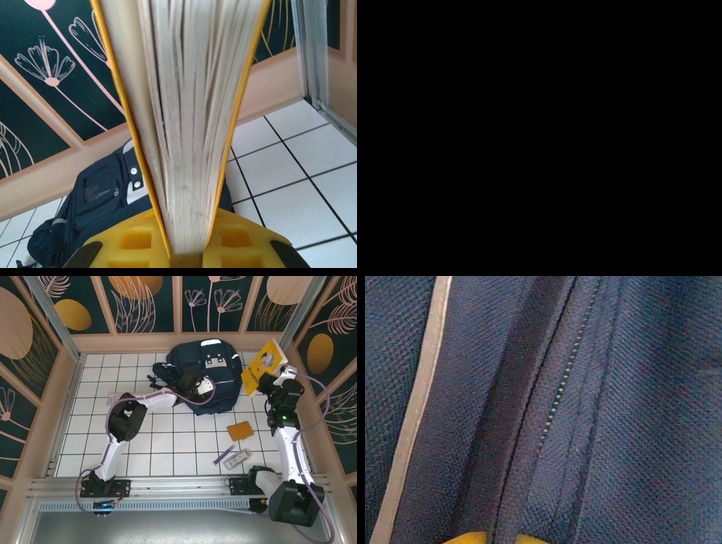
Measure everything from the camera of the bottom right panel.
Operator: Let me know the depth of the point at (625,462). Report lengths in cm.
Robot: It's roughly 11.0 centimeters from the lens.
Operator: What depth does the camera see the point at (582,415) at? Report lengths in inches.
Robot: That's 4.3 inches.
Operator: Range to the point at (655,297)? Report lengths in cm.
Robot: It's roughly 12.1 centimeters from the lens.
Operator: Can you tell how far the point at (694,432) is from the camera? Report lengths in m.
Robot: About 0.107 meters.
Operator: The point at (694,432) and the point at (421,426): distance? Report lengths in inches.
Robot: Somewhere around 2.7 inches.
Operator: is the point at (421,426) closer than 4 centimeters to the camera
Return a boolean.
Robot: False
